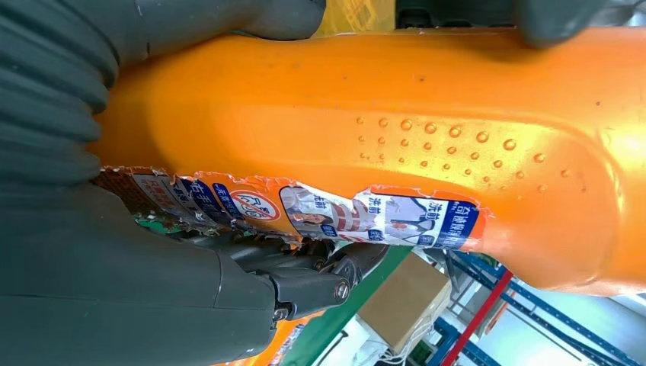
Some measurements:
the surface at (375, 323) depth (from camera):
30.6 in
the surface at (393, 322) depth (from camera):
30.2 in
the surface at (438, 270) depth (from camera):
31.2 in
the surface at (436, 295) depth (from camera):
30.3 in
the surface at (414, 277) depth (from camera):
31.4 in
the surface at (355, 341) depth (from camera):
32.1 in
